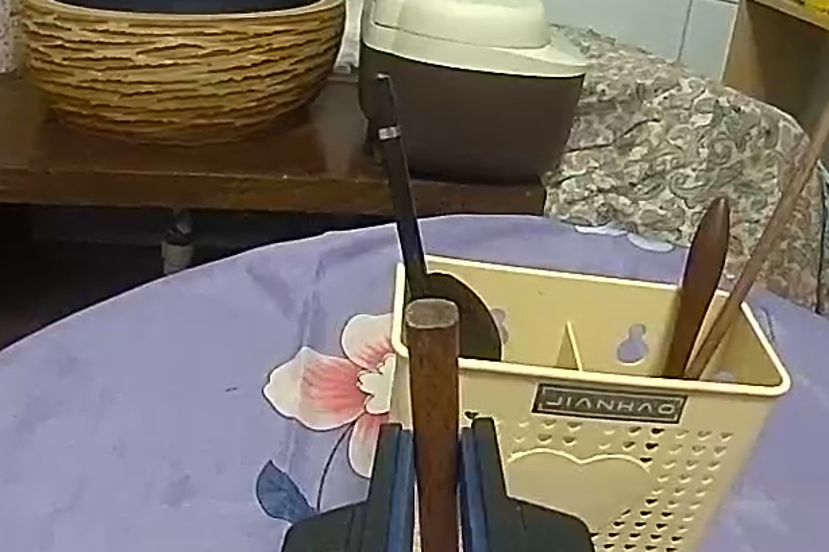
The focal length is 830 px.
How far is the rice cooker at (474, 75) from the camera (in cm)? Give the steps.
True size ≈ 22.2 cm
Edges: (360, 55), (579, 95)
Size in pixels = √((579 - 360)² + (95 - 55)²) = 223 px
Distance = focal length · true size / size in pixels = 830 · 22.2 / 223 = 82.6 cm
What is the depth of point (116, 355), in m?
0.476
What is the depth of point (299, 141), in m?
0.882
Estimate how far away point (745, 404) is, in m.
0.271
